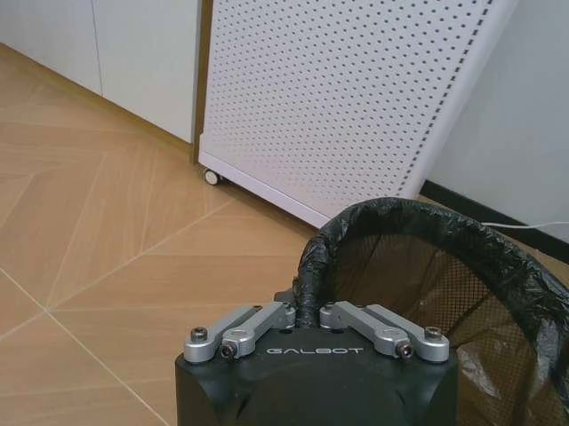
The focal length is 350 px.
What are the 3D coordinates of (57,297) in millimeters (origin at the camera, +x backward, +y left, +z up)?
(-621, 411, -145)

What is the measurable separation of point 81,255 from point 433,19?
30.61 inches

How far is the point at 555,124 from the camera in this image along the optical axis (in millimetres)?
946

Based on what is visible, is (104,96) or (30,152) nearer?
(30,152)

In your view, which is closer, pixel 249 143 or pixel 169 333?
pixel 169 333

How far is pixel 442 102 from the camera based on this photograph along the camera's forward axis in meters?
0.600

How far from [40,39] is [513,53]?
1.479 meters

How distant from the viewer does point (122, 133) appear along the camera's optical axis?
112.8 cm

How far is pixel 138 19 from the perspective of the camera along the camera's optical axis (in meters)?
0.911

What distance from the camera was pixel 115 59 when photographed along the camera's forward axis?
1028 mm

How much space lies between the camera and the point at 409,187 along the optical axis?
2.306 feet

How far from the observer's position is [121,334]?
1.947 feet

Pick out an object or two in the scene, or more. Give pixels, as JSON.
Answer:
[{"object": "trash bin", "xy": [427, 292]}]

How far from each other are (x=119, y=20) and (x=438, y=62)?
854 millimetres

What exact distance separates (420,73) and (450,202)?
696 millimetres

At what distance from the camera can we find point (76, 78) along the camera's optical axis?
3.850 feet

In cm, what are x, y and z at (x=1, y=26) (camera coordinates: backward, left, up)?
(-126.5, 103.9, 69.8)

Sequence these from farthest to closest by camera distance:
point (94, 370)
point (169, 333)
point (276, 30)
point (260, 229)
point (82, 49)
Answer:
point (82, 49)
point (260, 229)
point (276, 30)
point (169, 333)
point (94, 370)
